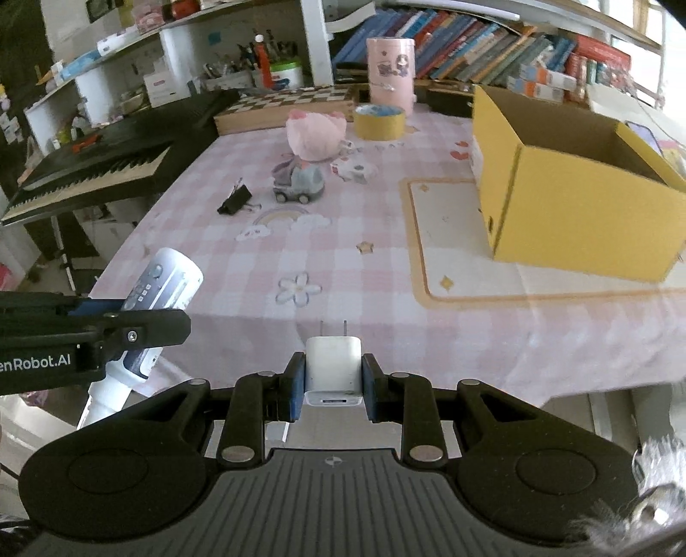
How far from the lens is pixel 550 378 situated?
27.2 cm

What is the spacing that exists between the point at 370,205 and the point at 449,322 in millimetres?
170

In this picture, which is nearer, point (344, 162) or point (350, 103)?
point (344, 162)

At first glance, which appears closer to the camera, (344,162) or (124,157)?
(344,162)

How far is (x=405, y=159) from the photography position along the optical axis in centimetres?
42.0

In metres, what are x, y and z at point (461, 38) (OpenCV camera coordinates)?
(0.308, -0.579, 0.539)

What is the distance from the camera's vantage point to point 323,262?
0.30m

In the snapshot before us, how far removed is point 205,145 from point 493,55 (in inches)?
27.45

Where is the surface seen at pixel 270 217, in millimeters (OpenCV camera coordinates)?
(-69, -76, 355)

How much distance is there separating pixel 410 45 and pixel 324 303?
1.621 ft

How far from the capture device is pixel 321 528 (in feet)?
0.12

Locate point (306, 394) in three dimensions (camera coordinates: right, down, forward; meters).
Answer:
(-0.010, 0.046, 0.127)

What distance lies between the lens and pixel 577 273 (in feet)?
0.81

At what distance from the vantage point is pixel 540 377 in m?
0.27

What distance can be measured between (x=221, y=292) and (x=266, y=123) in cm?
42.7

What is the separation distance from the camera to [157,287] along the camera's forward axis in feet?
0.49

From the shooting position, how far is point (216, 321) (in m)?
0.27

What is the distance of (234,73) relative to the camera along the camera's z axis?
0.73 meters

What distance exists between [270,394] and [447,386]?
25.3 cm

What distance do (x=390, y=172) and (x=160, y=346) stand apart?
1.152ft

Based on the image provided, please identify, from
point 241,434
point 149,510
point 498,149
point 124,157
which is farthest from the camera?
point 124,157

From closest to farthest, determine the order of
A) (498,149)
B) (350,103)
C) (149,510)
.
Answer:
(149,510), (498,149), (350,103)
